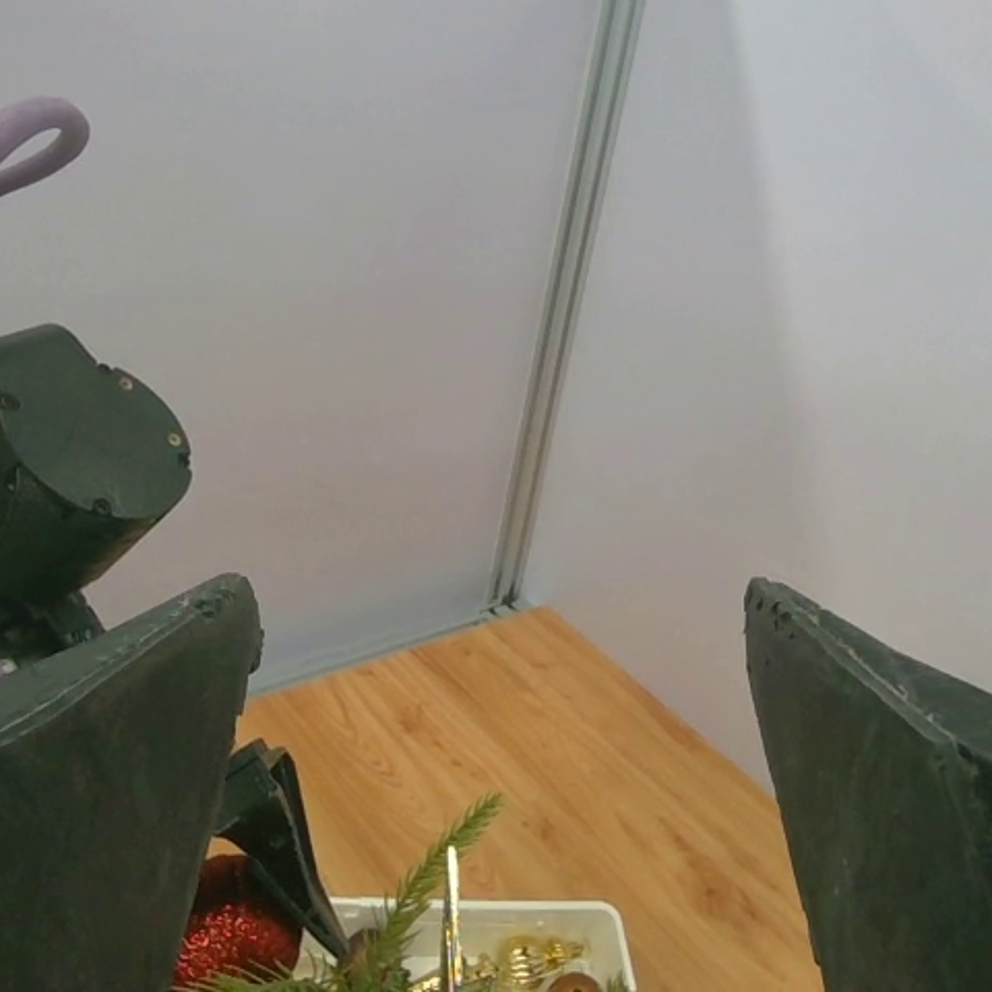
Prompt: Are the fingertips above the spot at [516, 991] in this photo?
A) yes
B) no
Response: A

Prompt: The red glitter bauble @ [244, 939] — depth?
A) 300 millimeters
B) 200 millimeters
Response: A

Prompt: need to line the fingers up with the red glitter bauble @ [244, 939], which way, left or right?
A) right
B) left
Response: B

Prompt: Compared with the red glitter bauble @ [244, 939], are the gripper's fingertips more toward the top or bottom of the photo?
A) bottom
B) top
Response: B

